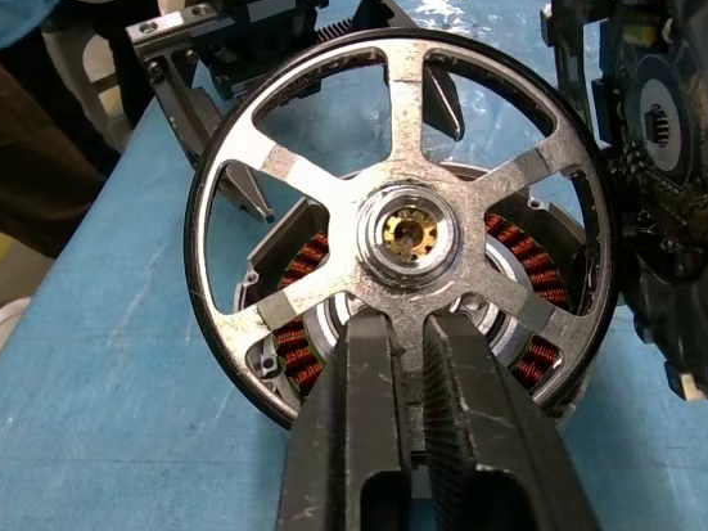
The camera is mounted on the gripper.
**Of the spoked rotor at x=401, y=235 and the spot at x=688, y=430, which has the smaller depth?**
the spoked rotor at x=401, y=235

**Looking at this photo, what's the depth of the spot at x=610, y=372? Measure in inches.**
6.1 in

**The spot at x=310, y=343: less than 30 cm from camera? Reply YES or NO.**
YES

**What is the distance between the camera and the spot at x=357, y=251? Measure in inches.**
3.8 in

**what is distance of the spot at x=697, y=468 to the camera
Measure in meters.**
0.134 m

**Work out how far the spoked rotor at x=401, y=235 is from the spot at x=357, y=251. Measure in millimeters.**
9 mm

